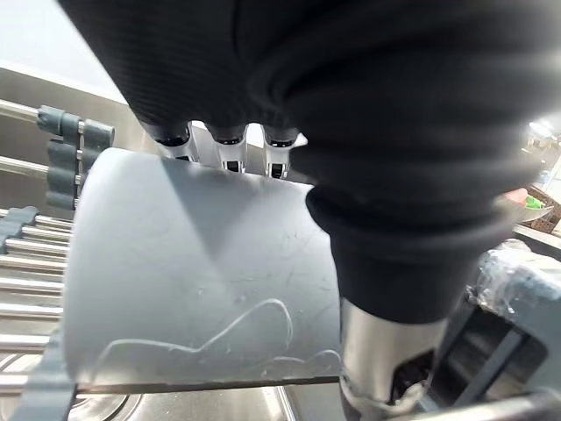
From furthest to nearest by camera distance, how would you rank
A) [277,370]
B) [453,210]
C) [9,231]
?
[9,231]
[277,370]
[453,210]

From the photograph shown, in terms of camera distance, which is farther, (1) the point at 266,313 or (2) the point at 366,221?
(1) the point at 266,313

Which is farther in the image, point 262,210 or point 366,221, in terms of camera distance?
point 262,210

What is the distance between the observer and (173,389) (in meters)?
0.100

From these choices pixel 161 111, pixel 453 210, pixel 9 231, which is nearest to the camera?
pixel 453 210

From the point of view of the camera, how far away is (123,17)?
5.0 centimetres

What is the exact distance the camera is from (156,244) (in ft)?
0.310

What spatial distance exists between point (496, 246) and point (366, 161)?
34 millimetres

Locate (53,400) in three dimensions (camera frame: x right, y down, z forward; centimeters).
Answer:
(-7.9, 6.1, 8.7)

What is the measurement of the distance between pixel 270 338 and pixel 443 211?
0.080 metres

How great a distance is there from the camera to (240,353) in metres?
0.099

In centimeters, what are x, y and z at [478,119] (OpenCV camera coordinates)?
(3.0, -1.6, 4.2)

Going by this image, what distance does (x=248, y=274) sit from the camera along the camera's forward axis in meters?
0.103

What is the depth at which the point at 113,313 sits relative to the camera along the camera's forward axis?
8.8 centimetres

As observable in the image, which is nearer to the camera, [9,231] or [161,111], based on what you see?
[161,111]

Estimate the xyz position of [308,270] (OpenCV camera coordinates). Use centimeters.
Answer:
(0.8, 2.2, 11.2)

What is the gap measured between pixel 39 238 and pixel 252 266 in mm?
163

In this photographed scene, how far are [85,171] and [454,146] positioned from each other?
0.215 m

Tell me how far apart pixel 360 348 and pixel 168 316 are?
6.5 centimetres

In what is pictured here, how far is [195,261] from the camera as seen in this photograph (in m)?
0.097

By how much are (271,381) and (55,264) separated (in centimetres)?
14.5

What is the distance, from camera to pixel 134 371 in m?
0.093

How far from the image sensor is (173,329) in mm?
94
